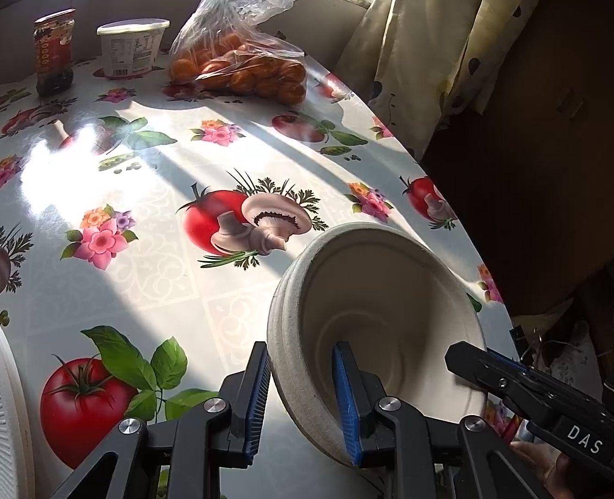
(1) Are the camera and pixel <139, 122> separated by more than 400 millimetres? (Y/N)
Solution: N
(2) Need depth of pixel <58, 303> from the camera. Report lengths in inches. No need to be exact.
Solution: That's 5 inches.
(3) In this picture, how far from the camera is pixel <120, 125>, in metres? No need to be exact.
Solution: 0.24 metres or so.
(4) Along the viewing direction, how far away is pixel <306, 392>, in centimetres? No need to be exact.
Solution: Depth: 9 centimetres.
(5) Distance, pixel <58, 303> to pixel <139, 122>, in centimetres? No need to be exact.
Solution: roughly 22 centimetres
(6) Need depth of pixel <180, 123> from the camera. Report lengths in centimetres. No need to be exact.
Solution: 27 centimetres.
